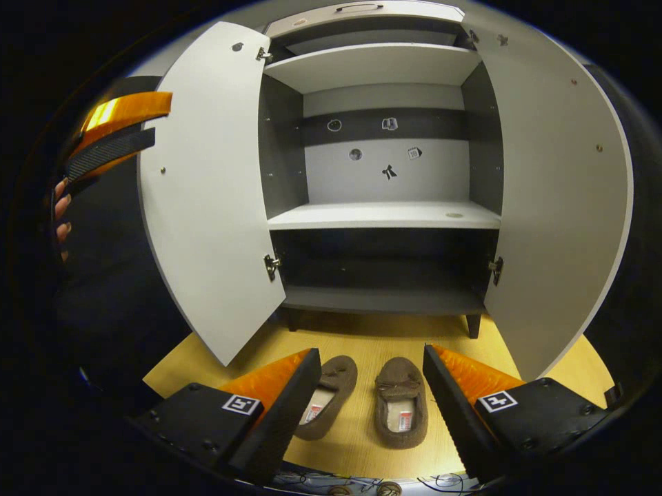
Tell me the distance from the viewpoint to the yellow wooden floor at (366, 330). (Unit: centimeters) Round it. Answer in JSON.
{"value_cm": 52}
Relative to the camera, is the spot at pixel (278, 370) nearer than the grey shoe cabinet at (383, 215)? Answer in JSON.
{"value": true}
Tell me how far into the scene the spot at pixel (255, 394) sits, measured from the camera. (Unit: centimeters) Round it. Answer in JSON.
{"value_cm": 8}
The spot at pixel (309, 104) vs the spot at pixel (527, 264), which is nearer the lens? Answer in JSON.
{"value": "spot at pixel (527, 264)"}
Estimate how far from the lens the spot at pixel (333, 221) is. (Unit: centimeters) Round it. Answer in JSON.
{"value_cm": 41}
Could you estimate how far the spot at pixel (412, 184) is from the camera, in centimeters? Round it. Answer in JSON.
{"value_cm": 58}
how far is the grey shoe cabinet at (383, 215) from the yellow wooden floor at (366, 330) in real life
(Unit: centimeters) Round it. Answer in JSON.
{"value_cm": 33}
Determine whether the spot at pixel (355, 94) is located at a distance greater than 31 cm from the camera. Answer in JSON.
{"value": true}
